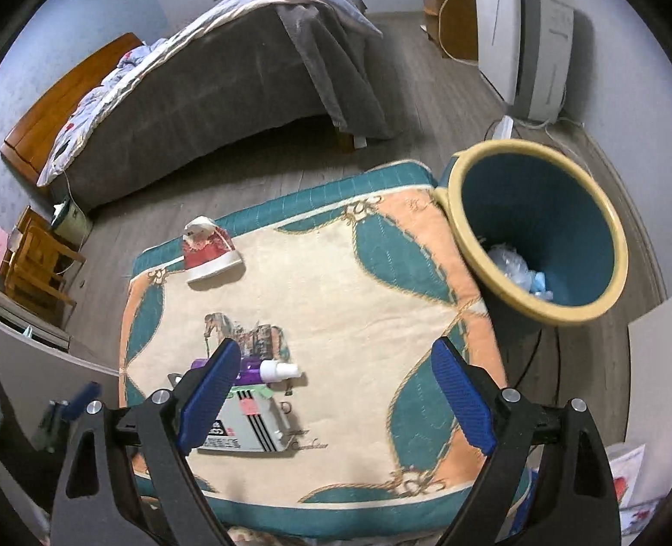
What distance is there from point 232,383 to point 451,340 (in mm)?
189

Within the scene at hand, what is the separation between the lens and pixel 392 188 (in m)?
0.306

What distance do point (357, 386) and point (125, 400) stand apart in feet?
1.165

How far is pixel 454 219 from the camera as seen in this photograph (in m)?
0.241

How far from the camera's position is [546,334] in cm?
38.2

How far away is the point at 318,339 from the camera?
25.9cm

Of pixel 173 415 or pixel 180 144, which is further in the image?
pixel 180 144

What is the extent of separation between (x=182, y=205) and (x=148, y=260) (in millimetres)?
545

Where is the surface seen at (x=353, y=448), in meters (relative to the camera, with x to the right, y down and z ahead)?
(0.015, 0.157, 0.200)

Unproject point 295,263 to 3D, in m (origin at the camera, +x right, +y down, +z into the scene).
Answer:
(-0.047, -0.011, 0.304)

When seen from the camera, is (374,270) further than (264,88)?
No

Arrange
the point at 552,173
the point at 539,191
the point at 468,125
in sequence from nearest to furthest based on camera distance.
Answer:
the point at 552,173 < the point at 539,191 < the point at 468,125

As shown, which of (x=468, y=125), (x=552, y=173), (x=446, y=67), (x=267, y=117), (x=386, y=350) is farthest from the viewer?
(x=446, y=67)

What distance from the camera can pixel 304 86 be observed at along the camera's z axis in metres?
0.525

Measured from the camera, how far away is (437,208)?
28.2 centimetres

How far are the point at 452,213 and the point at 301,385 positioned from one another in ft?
0.744

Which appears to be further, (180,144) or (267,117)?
(180,144)

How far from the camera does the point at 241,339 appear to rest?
0.924ft

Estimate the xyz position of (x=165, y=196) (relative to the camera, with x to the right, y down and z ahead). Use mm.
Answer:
(-691, -309, 885)

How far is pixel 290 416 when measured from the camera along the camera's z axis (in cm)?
22.9

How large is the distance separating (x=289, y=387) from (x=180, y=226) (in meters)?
0.752

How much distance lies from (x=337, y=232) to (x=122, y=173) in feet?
3.701

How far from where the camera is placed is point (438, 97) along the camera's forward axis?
0.781 meters
